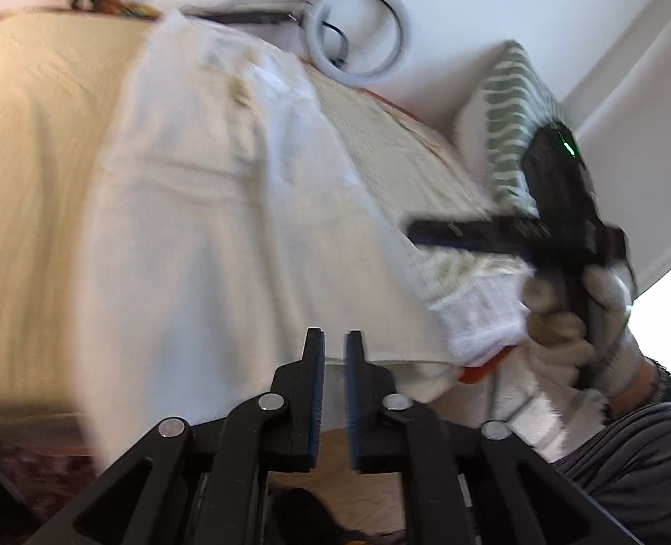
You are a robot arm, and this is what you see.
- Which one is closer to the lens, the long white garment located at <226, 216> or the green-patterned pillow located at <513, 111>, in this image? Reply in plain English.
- The long white garment, by the look of it.
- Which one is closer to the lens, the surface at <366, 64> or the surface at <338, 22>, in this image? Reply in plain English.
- The surface at <338, 22>, by the look of it.
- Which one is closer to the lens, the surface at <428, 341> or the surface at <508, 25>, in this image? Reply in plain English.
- The surface at <428, 341>, by the look of it.
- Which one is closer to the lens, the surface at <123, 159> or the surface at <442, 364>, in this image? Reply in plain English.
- The surface at <123, 159>, by the look of it.
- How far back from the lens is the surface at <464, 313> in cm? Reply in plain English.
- Looks like 30.5 centimeters.
